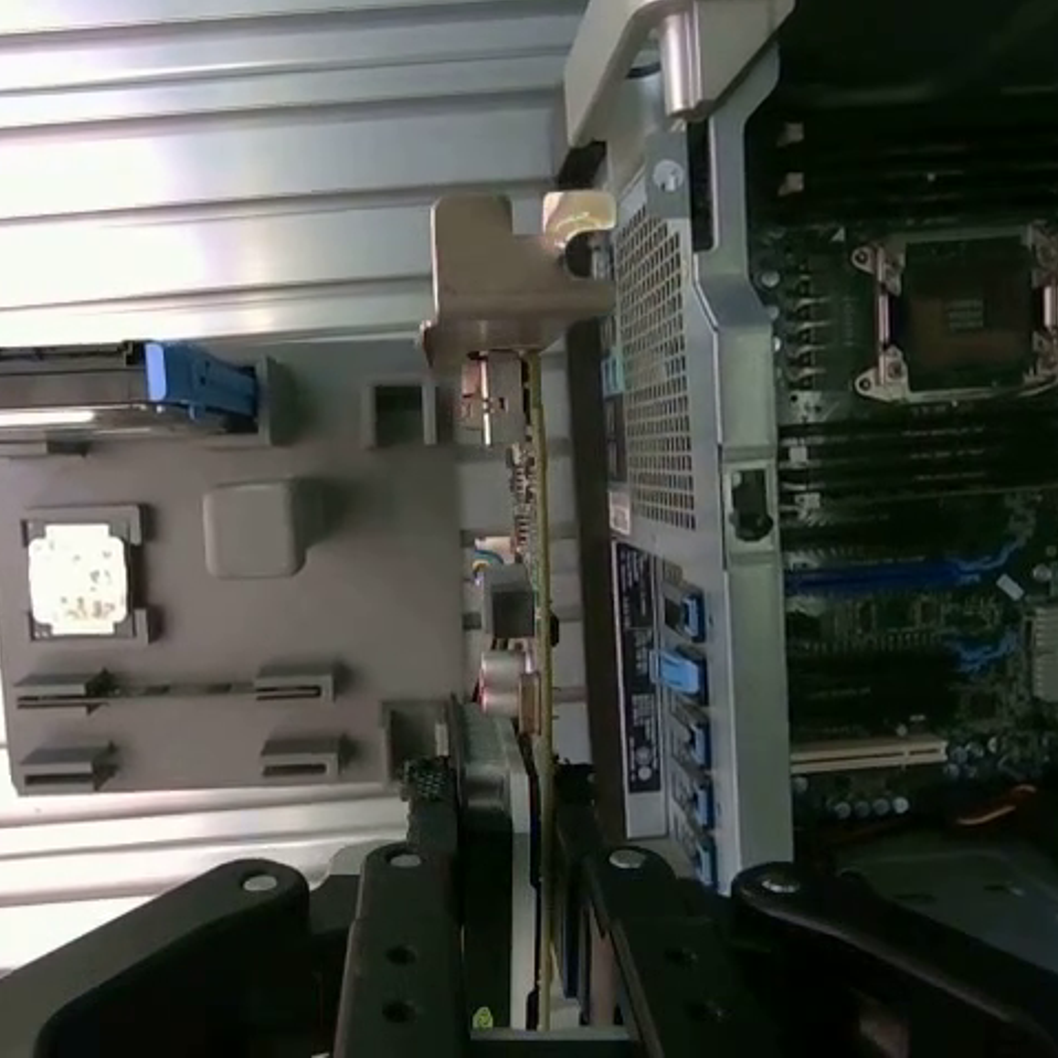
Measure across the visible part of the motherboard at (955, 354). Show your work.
True size ≈ 30.8 cm
Opposite edges: (952, 104), (962, 786)
Size in pixels = √((962 − 952)² + (786 − 104)²) = 682 px
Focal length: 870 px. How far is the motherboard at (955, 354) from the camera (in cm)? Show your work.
Distance = focal length × true size / size in pixels = 870 × 30.8 / 682 = 39.3 cm
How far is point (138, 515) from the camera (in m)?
0.390
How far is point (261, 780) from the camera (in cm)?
39.8
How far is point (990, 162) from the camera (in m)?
0.380
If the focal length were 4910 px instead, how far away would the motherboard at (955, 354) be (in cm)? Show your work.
Distance = focal length × true size / size in pixels = 4910 × 30.8 / 682 = 221.7 cm
